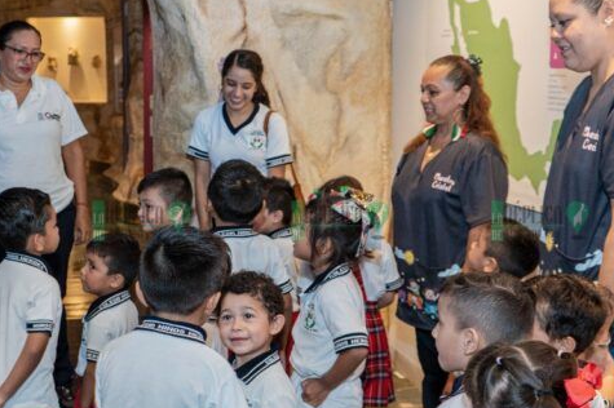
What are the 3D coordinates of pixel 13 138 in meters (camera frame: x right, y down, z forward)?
(-1.18, -0.26, 4.14)

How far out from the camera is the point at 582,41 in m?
2.66

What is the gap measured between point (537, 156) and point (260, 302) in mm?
1744

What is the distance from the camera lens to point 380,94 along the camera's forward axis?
5474mm

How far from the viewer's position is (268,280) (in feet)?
8.47

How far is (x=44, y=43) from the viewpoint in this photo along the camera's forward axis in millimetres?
12037

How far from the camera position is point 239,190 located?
3.33 metres

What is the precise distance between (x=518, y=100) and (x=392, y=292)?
3.25 ft

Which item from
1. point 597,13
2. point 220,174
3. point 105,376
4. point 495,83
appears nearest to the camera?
point 105,376

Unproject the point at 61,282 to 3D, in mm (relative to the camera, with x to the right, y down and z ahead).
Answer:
(-1084, 345, 4530)

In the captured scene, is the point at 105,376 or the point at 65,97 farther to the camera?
the point at 65,97

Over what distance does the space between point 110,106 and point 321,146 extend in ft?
24.8

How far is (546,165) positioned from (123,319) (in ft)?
5.55

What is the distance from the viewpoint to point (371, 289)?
3535mm

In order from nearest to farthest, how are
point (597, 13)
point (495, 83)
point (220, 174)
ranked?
point (597, 13), point (220, 174), point (495, 83)

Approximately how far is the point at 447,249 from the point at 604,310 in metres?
1.10

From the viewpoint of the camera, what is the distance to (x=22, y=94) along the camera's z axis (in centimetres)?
422

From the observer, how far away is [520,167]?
4057 mm

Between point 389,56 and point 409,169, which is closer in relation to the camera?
point 409,169

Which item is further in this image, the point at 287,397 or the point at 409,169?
the point at 409,169

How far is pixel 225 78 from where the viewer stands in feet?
13.6

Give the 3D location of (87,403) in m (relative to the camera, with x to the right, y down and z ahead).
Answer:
(-0.67, 0.60, 3.11)

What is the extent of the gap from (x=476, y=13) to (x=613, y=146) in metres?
1.89
